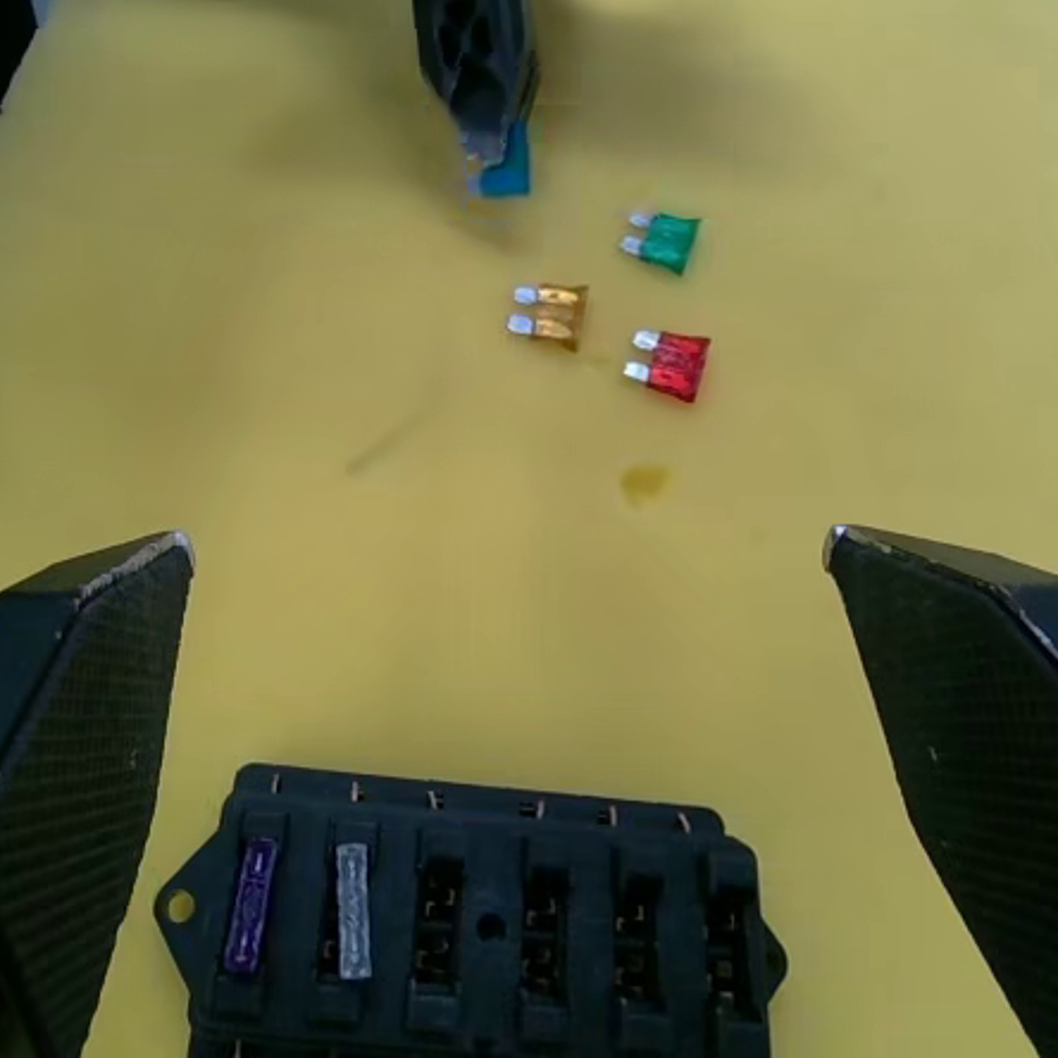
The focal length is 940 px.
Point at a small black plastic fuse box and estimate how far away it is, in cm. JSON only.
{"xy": [477, 944], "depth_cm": 14.5}
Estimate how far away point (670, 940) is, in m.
0.15
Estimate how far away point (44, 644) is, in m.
0.07
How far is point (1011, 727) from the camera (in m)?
0.07
